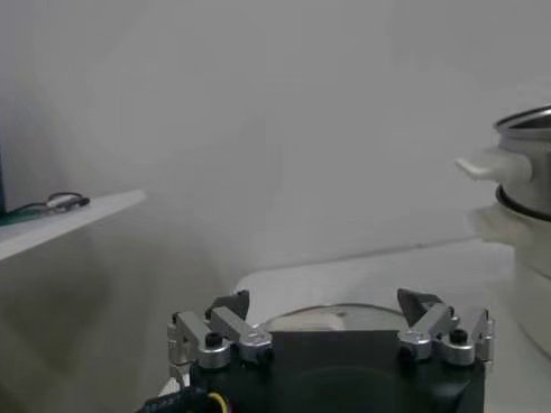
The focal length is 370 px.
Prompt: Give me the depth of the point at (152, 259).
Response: roughly 776 mm

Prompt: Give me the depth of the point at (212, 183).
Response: roughly 708 mm

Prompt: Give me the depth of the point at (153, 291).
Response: roughly 795 mm

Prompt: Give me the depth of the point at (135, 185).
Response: roughly 740 mm

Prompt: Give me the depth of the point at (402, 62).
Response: roughly 589 mm

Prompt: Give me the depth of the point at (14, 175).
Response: roughly 787 mm

